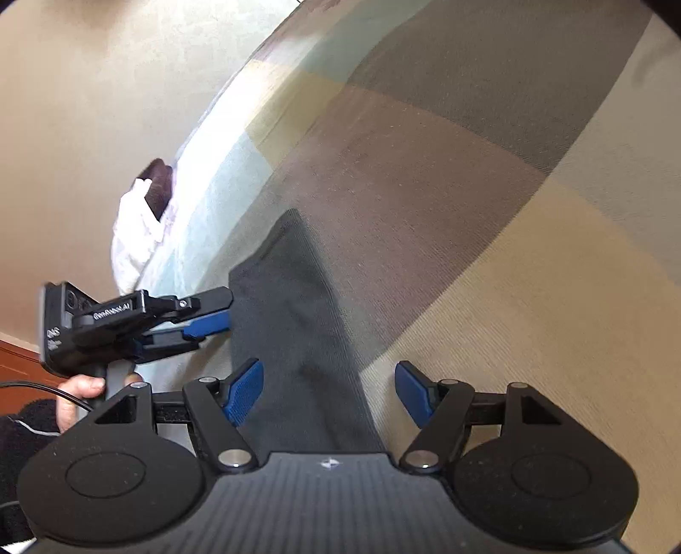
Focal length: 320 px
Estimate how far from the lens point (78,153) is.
Roughly 100.7 cm
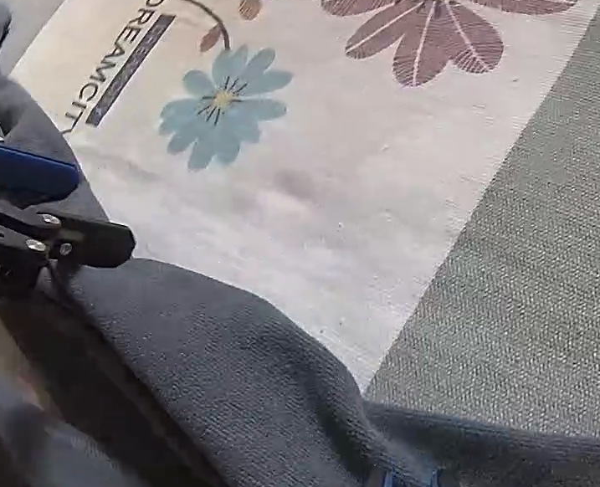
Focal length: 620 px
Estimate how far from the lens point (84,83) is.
Roughly 36.2 cm
